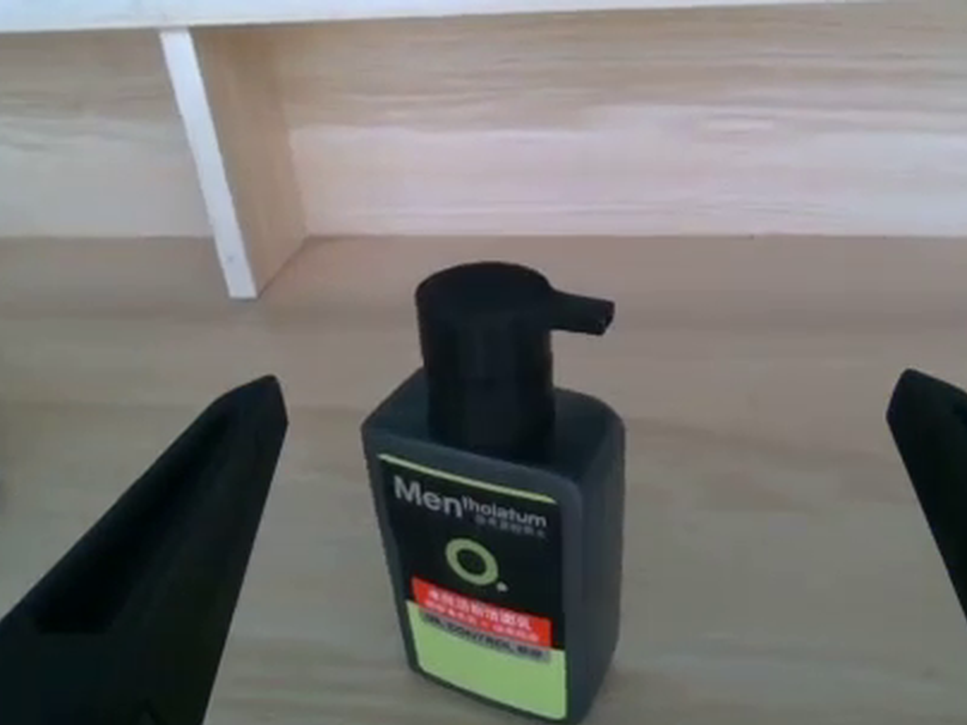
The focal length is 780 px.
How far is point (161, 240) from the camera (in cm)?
56.1
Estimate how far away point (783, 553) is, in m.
0.298
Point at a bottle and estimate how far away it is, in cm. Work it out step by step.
Location: (494, 446)
Edges: (374, 494), (621, 494)
Size in pixels = 621 − 374 = 247 px
Physical size ≈ 6.7 cm
Distance from the camera = focal length × physical size ÷ size in pixels = 780 × 6.7 ÷ 247 = 21.2 cm
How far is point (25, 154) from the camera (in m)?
0.538
